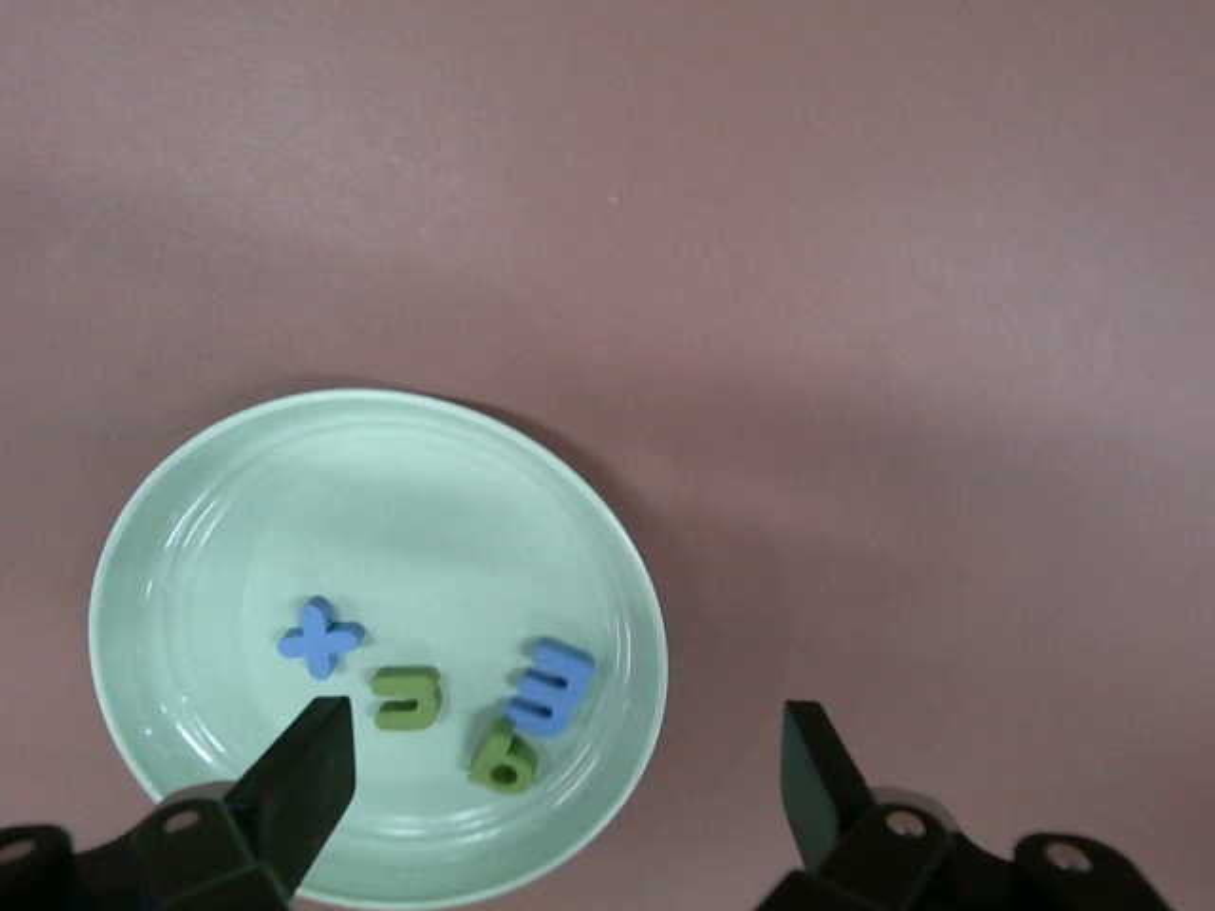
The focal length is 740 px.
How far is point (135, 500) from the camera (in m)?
0.237
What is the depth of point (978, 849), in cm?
10.6
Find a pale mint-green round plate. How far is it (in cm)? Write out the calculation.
Position in the image: (448, 536)
Edge pixels: (141, 486), (623, 801)
Size in pixels = sqrt((623 - 141)^2 + (801 - 486)^2) = 576 px
True size: about 19.6 cm
Depth = focal length * true size / size in pixels = 740 * 19.6 / 576 = 25.2 cm
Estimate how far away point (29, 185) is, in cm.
24.0
